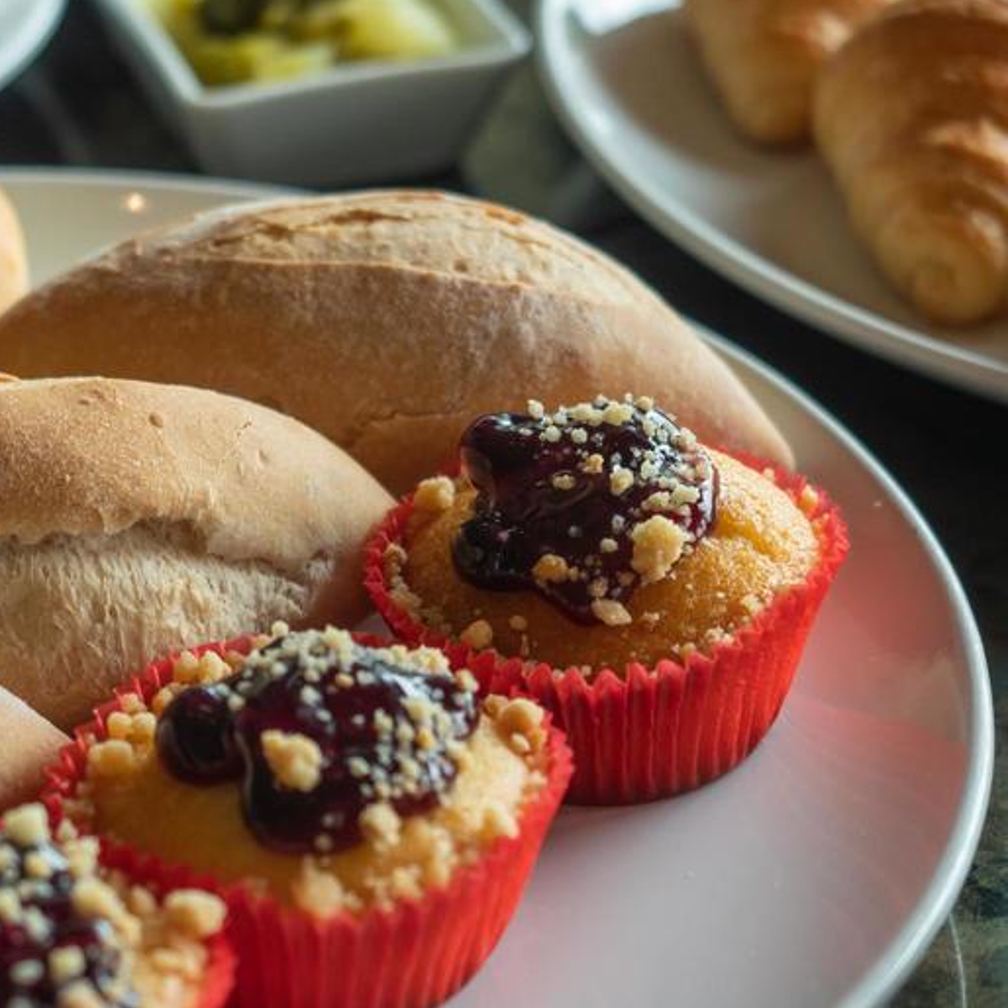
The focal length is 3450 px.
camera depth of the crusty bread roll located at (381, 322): 517 mm
